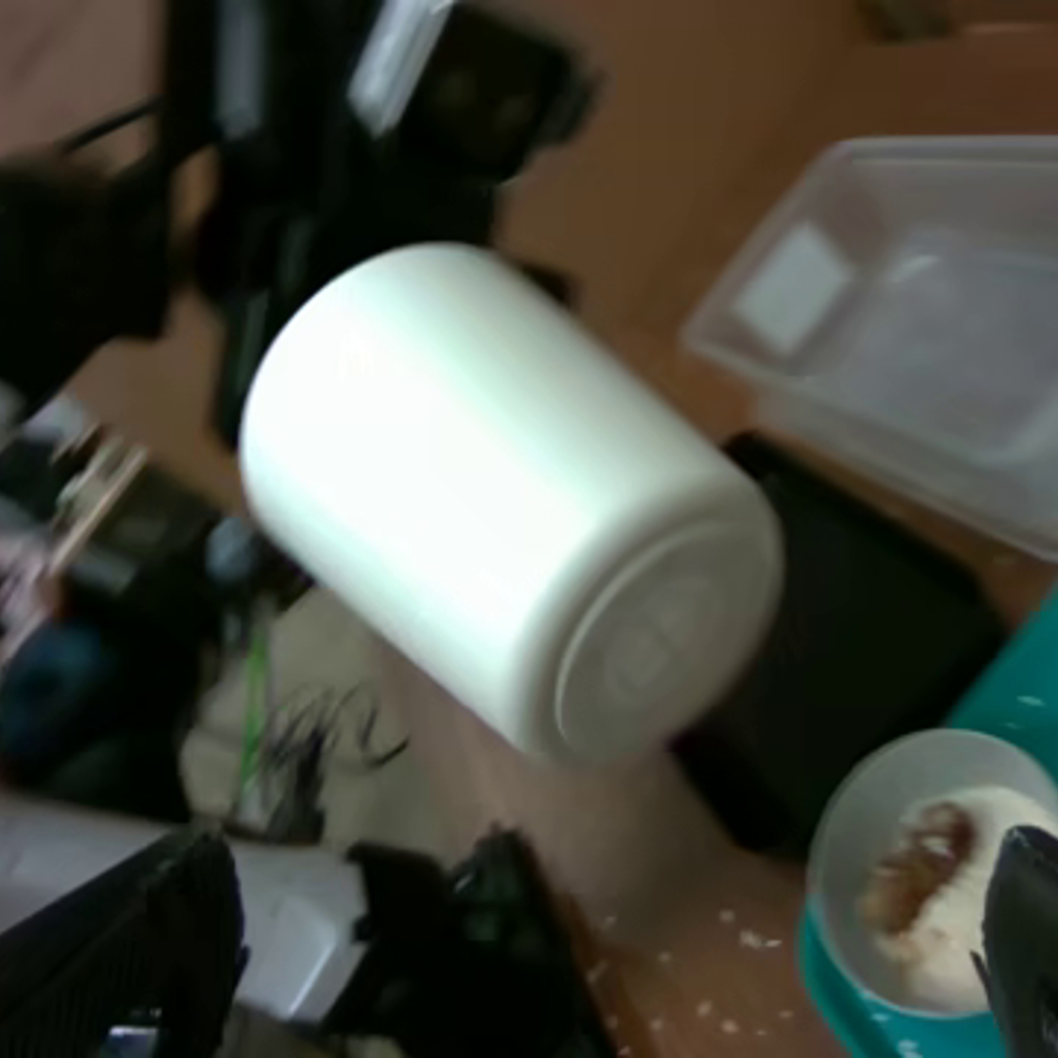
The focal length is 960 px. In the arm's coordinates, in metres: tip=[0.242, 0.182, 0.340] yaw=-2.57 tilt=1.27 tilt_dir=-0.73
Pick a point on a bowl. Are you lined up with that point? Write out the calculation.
Bowl: at (941, 762)
Where the gripper would land if it went straight down: right of the picture
Gap right in the picture: about -0.085 m
Gap up in the picture: about 0.177 m
Picture right, in the arm's axes = (cos(yaw), sin(yaw)) = (cos(-2.57), sin(-2.57)) = (-0.841, -0.541)
Picture up, in the arm's axes = (-sin(yaw), cos(yaw)) = (0.541, -0.841)
Move = gap right * picture right + gap up * picture up = -0.085 * (-0.841, -0.541) + 0.177 * (0.541, -0.841) = (0.167, -0.103) m
New position = tip + move = (0.242, 0.182) + (0.167, -0.103) = (0.409, 0.079) m
Length of the move = sqrt(0.167^2 + (-0.103)^2) = 0.196 m
Lined up (within 0.02 m)? 0.196 >= 0.02, so no
